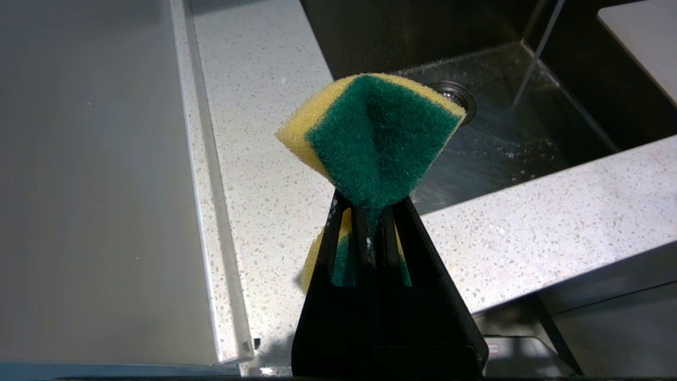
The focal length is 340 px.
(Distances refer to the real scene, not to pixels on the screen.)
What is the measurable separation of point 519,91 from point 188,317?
2.336 feet

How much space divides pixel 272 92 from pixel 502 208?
290 mm

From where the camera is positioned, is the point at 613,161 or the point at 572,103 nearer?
the point at 613,161

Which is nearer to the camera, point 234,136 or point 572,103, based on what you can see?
point 234,136

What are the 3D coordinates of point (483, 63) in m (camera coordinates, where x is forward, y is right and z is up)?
(0.725, 0.305, 0.279)

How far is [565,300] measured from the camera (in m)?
0.910

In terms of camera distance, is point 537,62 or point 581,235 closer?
point 581,235

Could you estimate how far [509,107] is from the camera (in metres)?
0.665

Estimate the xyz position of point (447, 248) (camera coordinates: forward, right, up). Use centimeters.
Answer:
(31.5, 9.9, -4.9)

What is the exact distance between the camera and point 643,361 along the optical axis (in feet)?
2.363

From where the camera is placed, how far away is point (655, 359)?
2.280 ft

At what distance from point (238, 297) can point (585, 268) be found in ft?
1.002

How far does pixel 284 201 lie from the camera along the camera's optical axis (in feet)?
1.140

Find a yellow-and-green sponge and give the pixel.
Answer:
[371,137]

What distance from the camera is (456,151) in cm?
62.0

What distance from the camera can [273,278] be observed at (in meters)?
0.311

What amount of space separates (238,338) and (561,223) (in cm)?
30.5

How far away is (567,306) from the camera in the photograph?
905 mm
